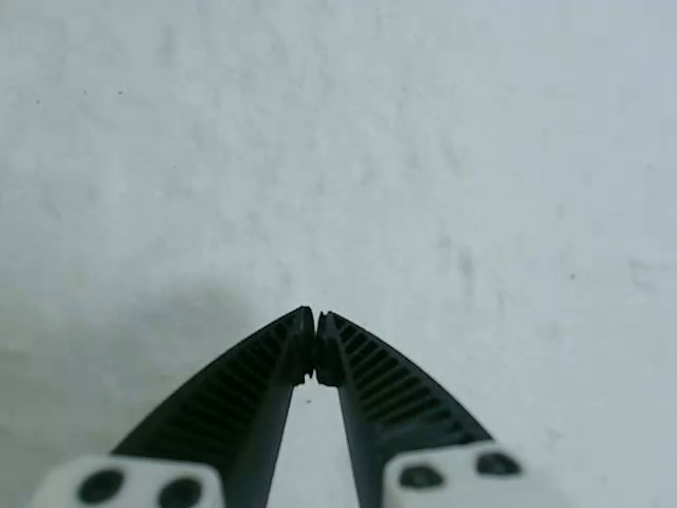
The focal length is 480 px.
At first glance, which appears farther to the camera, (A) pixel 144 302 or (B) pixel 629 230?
(B) pixel 629 230

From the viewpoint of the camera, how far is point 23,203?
0.152 m

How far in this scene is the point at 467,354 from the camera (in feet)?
0.621

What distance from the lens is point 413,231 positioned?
19.2cm

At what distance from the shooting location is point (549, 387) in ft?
0.649

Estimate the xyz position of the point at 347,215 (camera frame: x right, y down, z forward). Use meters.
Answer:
(-0.002, -0.015, 0.185)

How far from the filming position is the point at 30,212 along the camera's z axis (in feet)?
0.498

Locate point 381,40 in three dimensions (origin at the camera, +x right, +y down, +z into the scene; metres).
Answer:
(0.012, -0.091, 0.203)

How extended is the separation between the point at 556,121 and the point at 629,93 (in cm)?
5.1

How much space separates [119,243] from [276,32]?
10.2 centimetres

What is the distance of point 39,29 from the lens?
0.164 metres

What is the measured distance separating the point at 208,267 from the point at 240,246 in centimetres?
1.3

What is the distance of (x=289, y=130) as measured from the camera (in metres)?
0.184

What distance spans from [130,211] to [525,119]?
17.0 cm

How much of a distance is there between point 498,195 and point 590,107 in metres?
0.073

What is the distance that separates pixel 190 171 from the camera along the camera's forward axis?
169mm

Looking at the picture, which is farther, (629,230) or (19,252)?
(629,230)

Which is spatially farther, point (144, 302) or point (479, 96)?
point (479, 96)

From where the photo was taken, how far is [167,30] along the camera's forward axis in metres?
0.178

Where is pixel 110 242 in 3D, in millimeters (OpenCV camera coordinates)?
(-79, -4, 157)

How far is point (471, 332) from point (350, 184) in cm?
7.6
